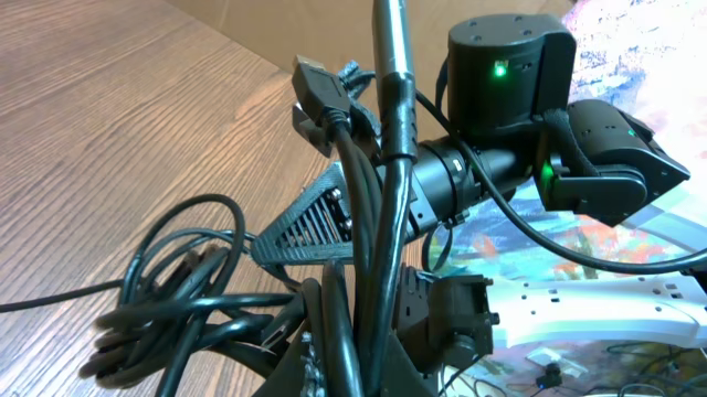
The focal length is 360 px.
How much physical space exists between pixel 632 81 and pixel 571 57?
702mm

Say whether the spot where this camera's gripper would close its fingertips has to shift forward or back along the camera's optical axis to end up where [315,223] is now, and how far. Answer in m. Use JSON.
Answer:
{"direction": "forward", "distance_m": 0.133}

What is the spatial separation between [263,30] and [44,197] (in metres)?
0.560

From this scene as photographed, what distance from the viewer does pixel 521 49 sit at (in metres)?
0.201

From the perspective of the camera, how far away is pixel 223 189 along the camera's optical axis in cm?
53.5

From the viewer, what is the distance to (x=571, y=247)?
1039 mm

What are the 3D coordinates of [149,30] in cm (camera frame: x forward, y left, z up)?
(68.9, 39.7, 32.8)

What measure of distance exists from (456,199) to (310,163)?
464 mm

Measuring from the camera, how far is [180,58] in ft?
2.233

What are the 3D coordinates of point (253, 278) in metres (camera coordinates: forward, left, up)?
(0.469, 0.132, -0.104)

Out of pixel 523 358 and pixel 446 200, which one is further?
pixel 523 358

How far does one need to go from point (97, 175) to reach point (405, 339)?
447mm

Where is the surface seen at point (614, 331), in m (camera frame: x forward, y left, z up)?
(0.353, -0.258, -0.132)

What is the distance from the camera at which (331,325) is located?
7.7 centimetres

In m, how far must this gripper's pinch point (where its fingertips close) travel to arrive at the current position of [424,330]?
0.366

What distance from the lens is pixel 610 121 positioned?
242mm

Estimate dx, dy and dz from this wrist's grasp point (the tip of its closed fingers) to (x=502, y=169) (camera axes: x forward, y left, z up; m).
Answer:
(0.154, -0.103, 0.054)

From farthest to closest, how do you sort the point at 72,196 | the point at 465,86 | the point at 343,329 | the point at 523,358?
the point at 523,358
the point at 72,196
the point at 465,86
the point at 343,329

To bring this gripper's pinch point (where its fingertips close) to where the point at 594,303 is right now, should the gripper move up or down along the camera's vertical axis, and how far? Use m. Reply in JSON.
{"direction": "down", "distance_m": 0.072}

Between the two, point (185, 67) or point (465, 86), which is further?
point (185, 67)

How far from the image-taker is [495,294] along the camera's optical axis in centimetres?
38.9

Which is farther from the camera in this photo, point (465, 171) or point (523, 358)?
point (523, 358)

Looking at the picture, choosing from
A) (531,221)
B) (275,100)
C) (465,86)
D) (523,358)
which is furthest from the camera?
(523,358)

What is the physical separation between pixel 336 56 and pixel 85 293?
0.648 m

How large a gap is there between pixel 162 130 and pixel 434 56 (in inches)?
21.62

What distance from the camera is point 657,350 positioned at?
1126 mm

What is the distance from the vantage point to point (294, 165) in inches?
25.46
